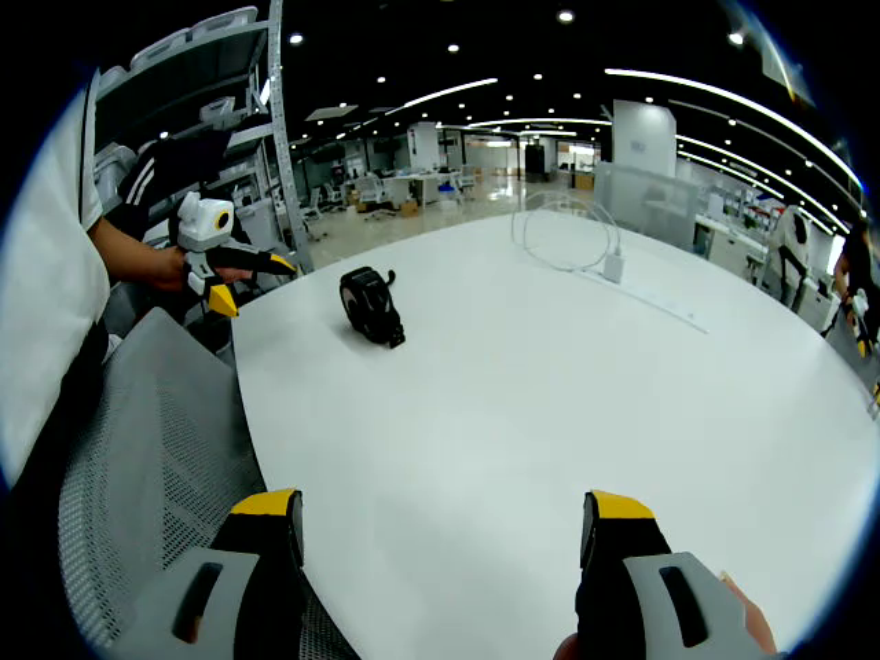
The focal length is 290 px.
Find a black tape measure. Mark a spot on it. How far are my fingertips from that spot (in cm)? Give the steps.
Where the fingertips would meet: at (453, 482), depth ≈ 12.5 cm
Black tape measure: at (365, 294), depth ≈ 33.4 cm
Forward = object depth − fingertip depth = 33.4 − 12.5 = 20.9 cm
Right of the fingertips ≈ -9.9 cm
Down from the fingertips ≈ -12.7 cm
Distance = √(forward² + right² + down²) = √(20.9² + (-9.9)² + (-12.7)²) = 26.4 cm
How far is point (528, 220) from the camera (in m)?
0.823
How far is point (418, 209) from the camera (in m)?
4.227
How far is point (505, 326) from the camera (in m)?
0.366
